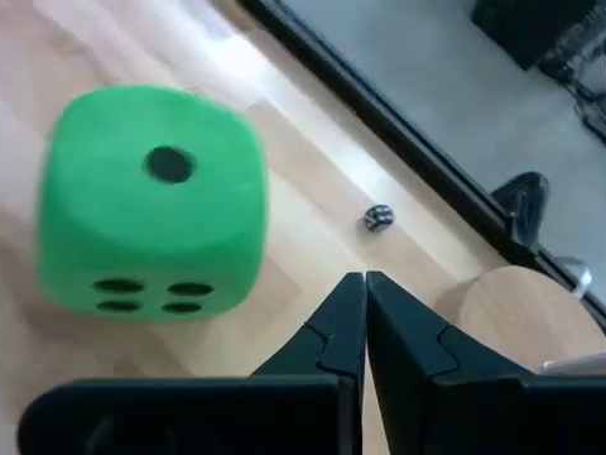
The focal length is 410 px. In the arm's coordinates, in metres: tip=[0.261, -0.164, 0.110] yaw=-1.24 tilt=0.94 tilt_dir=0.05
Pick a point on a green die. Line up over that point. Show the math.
Green die: pixel (154, 206)
Going straight down, the gripper lands at: (266, 377)
Error right in the picture: about -0.063 m
Error up in the picture: about 0.039 m
Picture right, in the arm's axes = (cos(yaw), sin(yaw)) = (cos(-1.24), sin(-1.24)) = (0.325, -0.946)
Picture up, in the arm's axes = (-sin(yaw), cos(yaw)) = (0.946, 0.325)
Move = error right * picture right + error up * picture up = -0.063 * (0.325, -0.946) + 0.039 * (0.946, 0.325) = (0.016, 0.072) m
Goal = tip + move = (0.261, -0.164) + (0.016, 0.072) = (0.277, -0.092) m
Distance to move = sqrt(0.016^2 + 0.072^2) = 0.074 m
Lined up to begin with (within 0.02 m)? 0.074 >= 0.02, so no
